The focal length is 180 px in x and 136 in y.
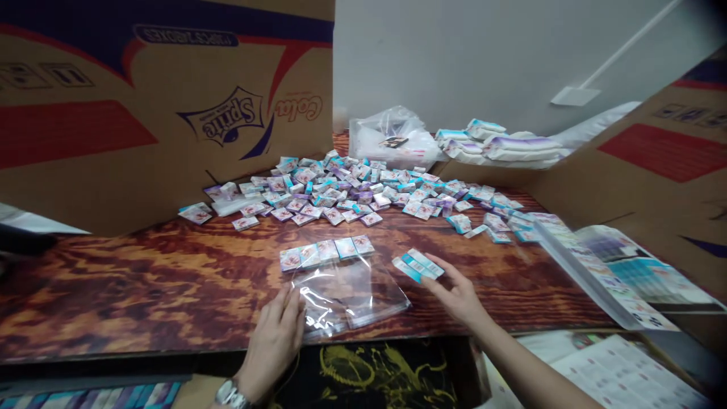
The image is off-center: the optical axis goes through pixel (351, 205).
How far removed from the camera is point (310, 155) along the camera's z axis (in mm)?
618

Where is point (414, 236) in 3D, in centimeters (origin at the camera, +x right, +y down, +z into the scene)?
(18.3, 12.0, 51.7)

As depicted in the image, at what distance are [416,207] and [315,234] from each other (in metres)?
0.332

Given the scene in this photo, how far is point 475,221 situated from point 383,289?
0.424 meters

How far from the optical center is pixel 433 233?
20.99 inches

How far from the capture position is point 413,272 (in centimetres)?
30.6

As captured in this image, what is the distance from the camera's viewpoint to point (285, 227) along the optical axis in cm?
51.1

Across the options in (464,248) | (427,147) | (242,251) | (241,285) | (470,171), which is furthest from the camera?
(470,171)

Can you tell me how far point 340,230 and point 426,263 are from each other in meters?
0.268

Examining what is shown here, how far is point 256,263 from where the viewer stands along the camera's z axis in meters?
0.425

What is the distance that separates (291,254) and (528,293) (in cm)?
57.5

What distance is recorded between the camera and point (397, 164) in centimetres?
67.4

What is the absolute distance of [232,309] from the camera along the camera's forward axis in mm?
355

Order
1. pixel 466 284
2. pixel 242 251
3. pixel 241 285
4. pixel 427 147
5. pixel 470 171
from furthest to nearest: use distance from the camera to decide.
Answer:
pixel 470 171
pixel 427 147
pixel 242 251
pixel 241 285
pixel 466 284

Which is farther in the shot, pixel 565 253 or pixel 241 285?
pixel 565 253

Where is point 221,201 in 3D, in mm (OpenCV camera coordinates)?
(-381, -14, 522)

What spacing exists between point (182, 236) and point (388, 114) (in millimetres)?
933

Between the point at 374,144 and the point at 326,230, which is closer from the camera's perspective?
the point at 326,230

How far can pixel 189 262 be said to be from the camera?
423 millimetres

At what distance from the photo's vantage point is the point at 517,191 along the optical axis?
730 mm

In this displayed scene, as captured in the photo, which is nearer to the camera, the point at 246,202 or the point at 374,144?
the point at 246,202

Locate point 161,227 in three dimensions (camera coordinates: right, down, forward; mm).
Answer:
(-525, 81, 489)

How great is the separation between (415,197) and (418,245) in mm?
206
